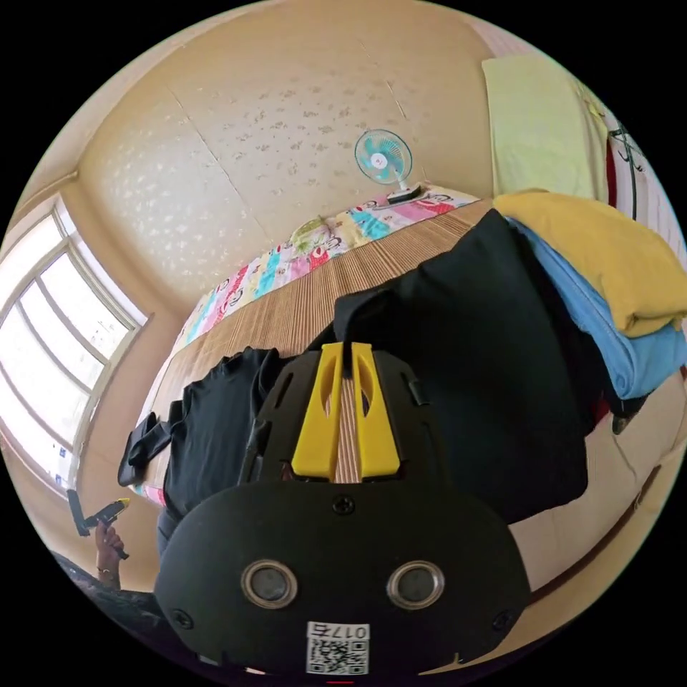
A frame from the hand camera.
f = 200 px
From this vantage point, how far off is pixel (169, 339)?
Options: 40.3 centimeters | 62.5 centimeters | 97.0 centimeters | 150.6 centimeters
150.6 centimeters
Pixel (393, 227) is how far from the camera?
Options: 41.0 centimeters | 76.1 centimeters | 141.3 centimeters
76.1 centimeters
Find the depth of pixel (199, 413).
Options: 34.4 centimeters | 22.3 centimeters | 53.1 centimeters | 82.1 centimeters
53.1 centimeters
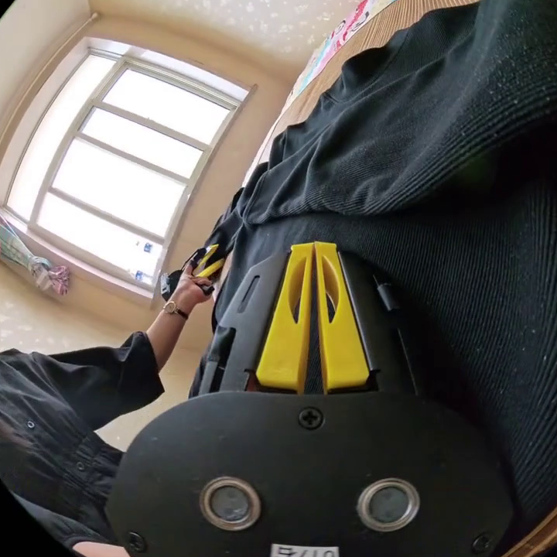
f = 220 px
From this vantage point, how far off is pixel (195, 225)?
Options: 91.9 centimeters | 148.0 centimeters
148.0 centimeters
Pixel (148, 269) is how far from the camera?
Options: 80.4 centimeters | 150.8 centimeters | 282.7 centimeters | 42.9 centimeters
150.8 centimeters
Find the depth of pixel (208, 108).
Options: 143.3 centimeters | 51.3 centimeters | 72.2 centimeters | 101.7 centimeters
143.3 centimeters
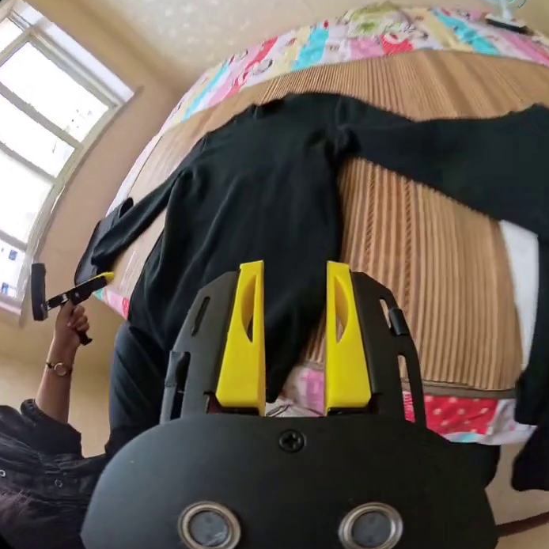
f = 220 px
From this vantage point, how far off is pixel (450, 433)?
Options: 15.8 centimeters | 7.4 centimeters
15.8 centimeters
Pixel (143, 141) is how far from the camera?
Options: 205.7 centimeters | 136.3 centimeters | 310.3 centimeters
136.3 centimeters
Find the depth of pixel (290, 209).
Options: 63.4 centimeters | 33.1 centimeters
33.1 centimeters
